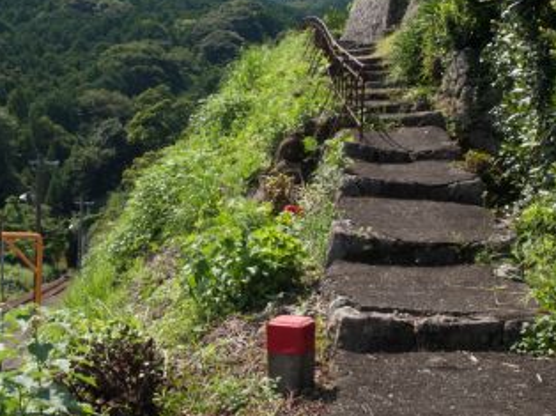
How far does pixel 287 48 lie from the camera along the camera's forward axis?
19.3 metres

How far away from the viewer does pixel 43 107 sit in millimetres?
65409

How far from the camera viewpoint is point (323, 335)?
544 cm

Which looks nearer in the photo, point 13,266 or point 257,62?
point 257,62

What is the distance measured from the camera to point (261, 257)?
6.37 meters

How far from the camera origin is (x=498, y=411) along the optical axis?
14.4ft

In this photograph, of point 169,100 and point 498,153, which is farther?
point 169,100

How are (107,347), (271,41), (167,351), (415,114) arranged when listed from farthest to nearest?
(271,41), (415,114), (167,351), (107,347)

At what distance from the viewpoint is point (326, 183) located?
27.9 feet

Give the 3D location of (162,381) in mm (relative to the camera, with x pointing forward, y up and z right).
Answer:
(4773, -955, -643)

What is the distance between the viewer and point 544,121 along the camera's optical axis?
6808 millimetres

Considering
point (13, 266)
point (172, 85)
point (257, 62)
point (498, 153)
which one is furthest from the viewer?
point (172, 85)

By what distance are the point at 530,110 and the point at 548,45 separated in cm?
53

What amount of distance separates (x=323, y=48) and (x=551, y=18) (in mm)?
6580

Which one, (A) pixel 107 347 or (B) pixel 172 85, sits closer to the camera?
(A) pixel 107 347

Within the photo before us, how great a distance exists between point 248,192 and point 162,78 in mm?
55408

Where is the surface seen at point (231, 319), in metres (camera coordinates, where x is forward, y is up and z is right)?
(6.07, -0.78, -0.33)

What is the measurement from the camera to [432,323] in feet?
17.5

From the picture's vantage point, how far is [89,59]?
72.8 meters

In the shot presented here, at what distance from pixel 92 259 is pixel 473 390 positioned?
903 cm

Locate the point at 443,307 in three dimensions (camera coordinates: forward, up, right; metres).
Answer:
(5.60, -0.62, 1.03)

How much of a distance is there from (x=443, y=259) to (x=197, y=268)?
1.88m

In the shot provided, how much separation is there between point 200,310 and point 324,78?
729 centimetres
